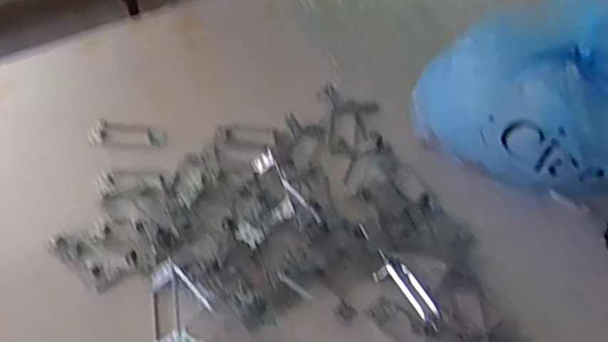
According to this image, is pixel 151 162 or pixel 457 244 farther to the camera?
pixel 151 162

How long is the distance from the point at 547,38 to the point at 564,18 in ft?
0.102

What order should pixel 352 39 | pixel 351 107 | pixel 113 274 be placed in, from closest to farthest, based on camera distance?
1. pixel 113 274
2. pixel 351 107
3. pixel 352 39

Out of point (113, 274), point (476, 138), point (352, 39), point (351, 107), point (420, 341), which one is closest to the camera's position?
point (420, 341)

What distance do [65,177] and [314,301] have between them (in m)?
0.399

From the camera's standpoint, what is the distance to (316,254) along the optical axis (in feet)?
2.042

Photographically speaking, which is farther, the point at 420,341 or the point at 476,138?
the point at 476,138

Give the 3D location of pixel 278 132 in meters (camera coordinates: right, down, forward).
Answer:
(-0.036, -0.054, 0.770)

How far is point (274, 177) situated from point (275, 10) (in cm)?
45.1

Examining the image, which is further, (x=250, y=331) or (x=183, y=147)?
(x=183, y=147)

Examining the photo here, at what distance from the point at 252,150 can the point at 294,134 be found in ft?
0.229

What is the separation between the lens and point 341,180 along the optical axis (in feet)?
2.335

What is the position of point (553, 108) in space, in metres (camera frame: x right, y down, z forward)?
(0.283, -0.070, 0.624)

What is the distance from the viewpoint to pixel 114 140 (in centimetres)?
76.5

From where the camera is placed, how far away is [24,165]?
2.421 feet

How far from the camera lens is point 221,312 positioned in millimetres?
568

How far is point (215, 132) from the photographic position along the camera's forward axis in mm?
769

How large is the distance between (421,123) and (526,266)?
0.775ft

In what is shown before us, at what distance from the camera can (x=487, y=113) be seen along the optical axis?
657mm

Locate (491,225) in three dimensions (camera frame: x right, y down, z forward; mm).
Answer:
(252, 74, 734)

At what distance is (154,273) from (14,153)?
30.2 cm

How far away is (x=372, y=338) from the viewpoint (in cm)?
56.3

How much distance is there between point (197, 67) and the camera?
0.919 meters
